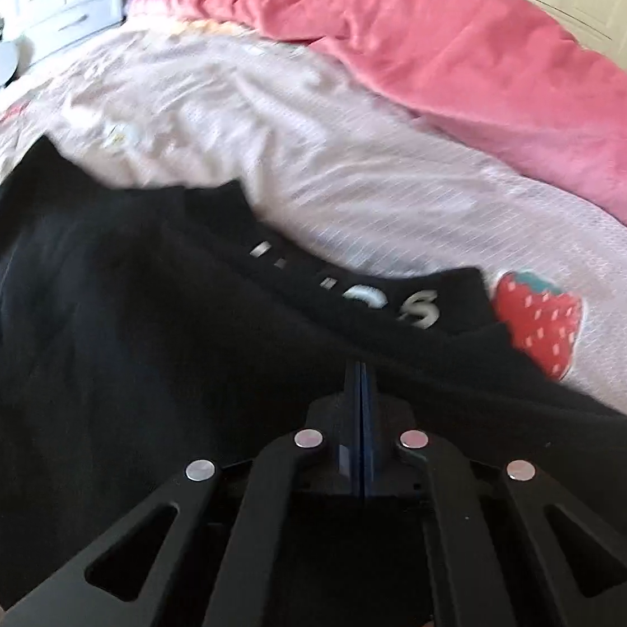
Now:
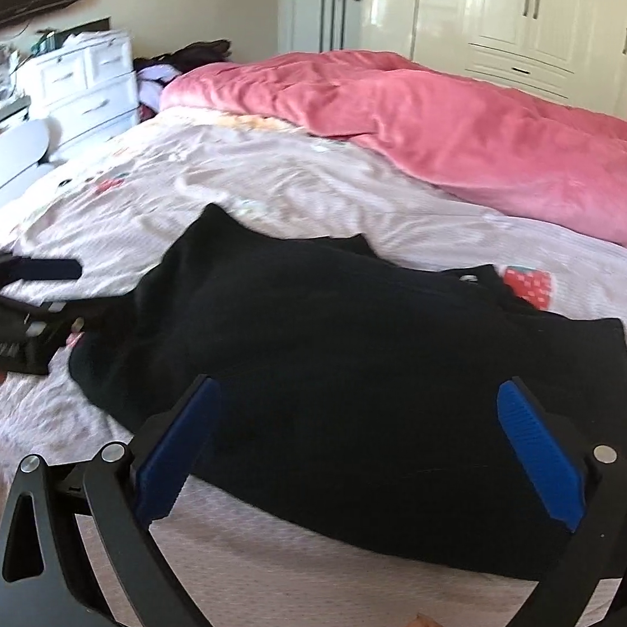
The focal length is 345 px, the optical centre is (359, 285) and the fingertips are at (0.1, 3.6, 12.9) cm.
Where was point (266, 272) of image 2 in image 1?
[59, 261]
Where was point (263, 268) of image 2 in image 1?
[59, 253]
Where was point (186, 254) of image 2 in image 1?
out of view
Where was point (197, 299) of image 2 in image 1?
out of view
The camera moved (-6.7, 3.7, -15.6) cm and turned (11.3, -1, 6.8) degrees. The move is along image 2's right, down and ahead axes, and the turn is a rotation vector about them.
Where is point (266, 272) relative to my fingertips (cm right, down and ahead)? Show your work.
Same point in image 1: (59, 261)
Lens distortion: too large to triangulate
Depth ~ 27.7 cm
Right of the camera = (x - centre x) * depth / focal length = (266 - 359) * 27.7 / 345 = -7.5 cm
Down from the camera = (y - centre y) * depth / focal length = (272 - 285) * 27.7 / 345 = -1.0 cm
Offset = (right, down, depth) - fingertips = (-7.5, -1.0, 27.7) - (0.1, 3.6, 12.9) = (-7.6, -4.6, 14.8) cm
Would the fingertips close on that exact spot? no
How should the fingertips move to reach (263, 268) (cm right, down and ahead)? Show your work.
Same point in image 1: (59, 253)
Lens distortion: too large to triangulate
Depth ~ 27.9 cm
Right of the camera ~ -8.0 cm
Down from the camera ~ -1.4 cm
Offset = (right, down, depth) - fingertips = (-8.0, -1.4, 27.9) - (0.1, 3.6, 12.9) = (-8.1, -5.0, 15.0) cm
Would the fingertips close on that exact spot? no
